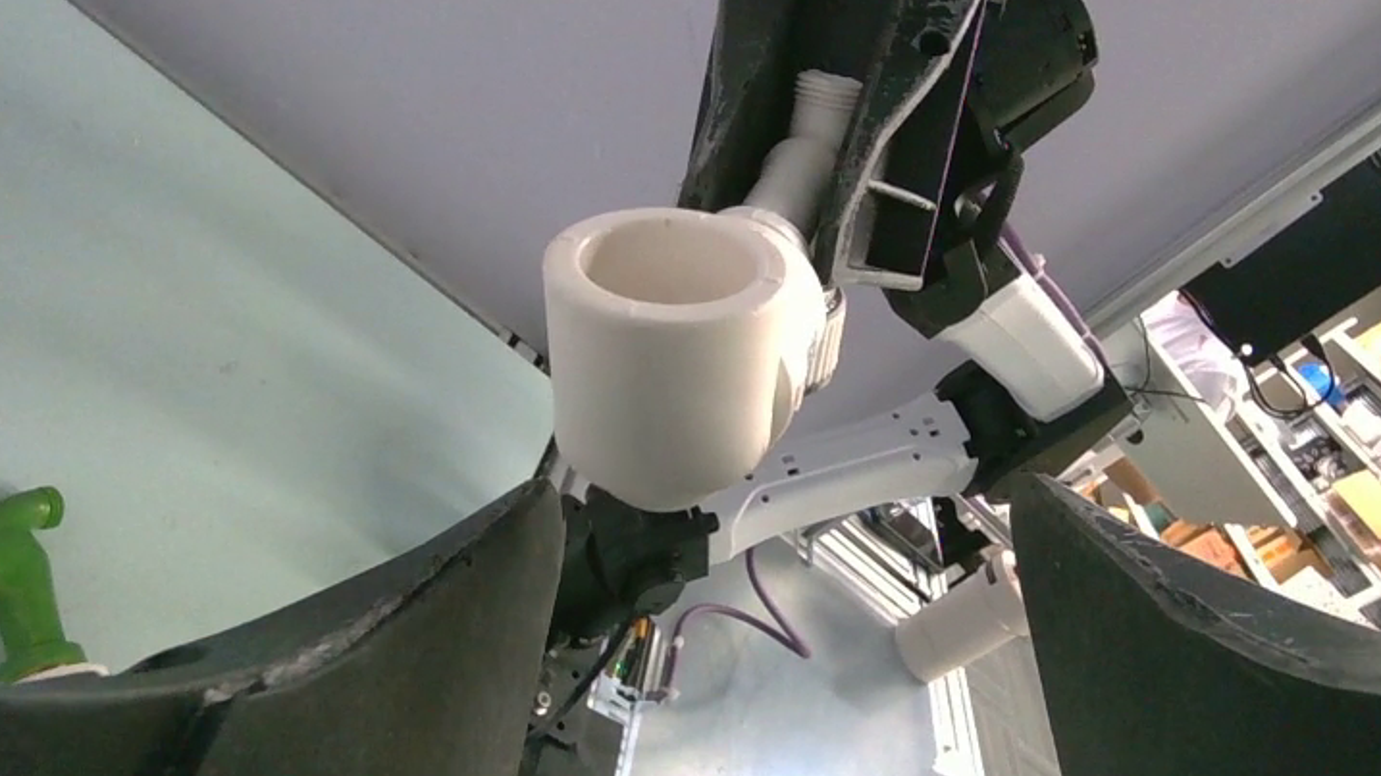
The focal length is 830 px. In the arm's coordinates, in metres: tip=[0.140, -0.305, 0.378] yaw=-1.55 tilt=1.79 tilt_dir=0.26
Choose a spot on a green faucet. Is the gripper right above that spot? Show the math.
Green faucet: at (10, 557)
Where the gripper would land: below the image
Error right in the image ≈ -0.124 m
Error up in the image ≈ 0.144 m
Image right, in the arm's axes = (cos(yaw), sin(yaw)) = (cos(-1.55), sin(-1.55)) = (0.021, -1.000)
Image up, in the arm's axes = (-sin(yaw), cos(yaw)) = (1.000, 0.021)
Move = error right × image right + error up × image up = -0.124 × (0.021, -1.000) + 0.144 × (1.000, 0.021) = (0.141, 0.127) m
Target = tip + move = (0.140, -0.305) + (0.141, 0.127) = (0.281, -0.178) m
Length of the move = √(0.141² + 0.127²) = 0.190 m
Lined up (within 0.02 m)? 0.190 ≥ 0.02, so no
